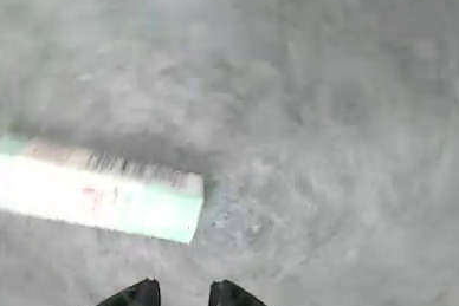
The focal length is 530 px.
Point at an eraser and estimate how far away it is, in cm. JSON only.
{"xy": [91, 189], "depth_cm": 14.5}
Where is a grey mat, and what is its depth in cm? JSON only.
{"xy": [380, 104], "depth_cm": 14.8}
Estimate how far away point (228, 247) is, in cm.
17.0
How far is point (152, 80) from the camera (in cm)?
14.4
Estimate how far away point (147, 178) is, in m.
0.150
